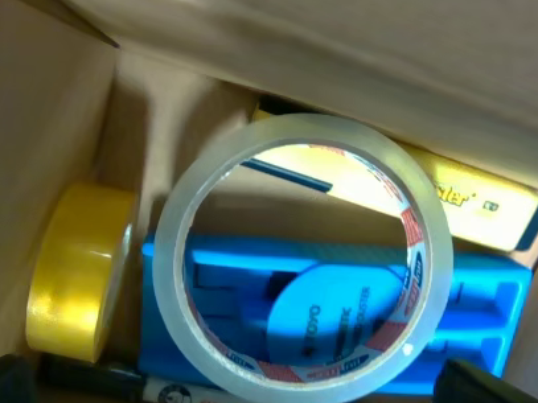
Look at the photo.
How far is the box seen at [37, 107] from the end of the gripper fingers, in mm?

Roughly 72 mm.

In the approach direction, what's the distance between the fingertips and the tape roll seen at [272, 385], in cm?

2.8 cm or so.

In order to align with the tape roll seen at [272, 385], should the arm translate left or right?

Right.

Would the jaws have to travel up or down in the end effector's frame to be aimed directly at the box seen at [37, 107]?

Move up.

